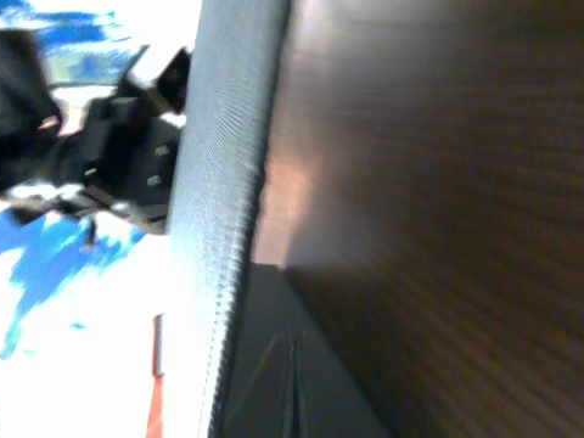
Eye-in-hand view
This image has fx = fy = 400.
Point x=57, y=139 and point x=54, y=363 differ in depth, and the closer of them is point x=57, y=139.
From where the picture was taken, point x=459, y=90 is about 135 millimetres away.
The camera is separated from point x=41, y=194 by 267 millimetres.
By my estimate, point x=57, y=173 is 259 millimetres from the camera.
As the crow flies, point x=129, y=325 to point x=41, y=194 is 1100 millimetres.
The photo places point x=129, y=325 at a depth of 1249 millimetres.
The camera sees point x=439, y=202 at a depth of 140 millimetres.
Taking depth into account, point x=57, y=173 and point x=54, y=363 are 1195 millimetres apart.
